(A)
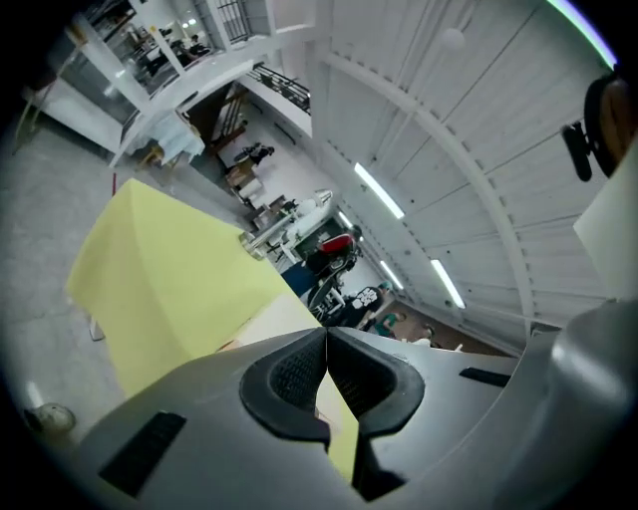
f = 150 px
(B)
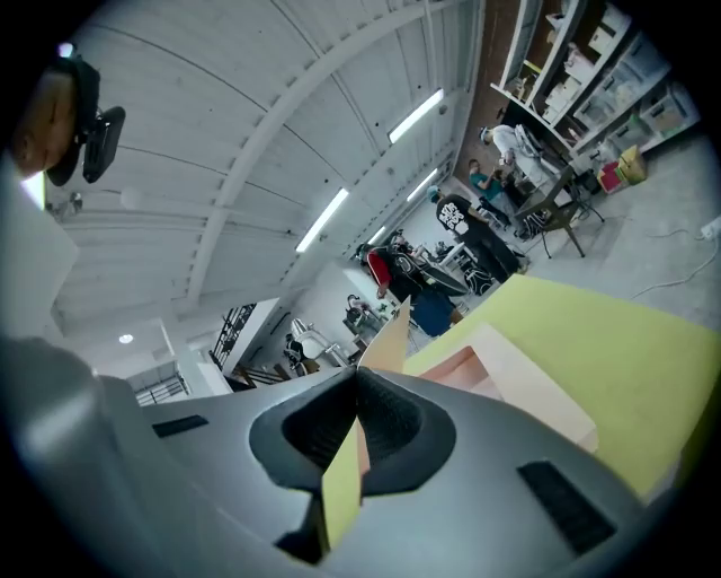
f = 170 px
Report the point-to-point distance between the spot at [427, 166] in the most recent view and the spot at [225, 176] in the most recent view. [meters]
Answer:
~4.96 metres
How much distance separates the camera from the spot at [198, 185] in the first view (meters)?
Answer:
~2.09 metres
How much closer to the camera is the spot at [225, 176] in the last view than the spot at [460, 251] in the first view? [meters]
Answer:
0.82 metres
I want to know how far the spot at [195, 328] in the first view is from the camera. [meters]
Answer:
~0.17 metres
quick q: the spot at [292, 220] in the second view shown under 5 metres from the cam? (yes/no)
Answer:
Yes
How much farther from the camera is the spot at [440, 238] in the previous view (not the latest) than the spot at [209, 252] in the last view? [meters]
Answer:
0.78 metres
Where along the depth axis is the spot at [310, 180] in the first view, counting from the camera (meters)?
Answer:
~4.36 metres
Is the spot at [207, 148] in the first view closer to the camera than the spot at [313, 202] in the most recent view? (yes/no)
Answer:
No
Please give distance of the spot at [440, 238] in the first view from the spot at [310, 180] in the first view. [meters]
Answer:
~3.80 metres
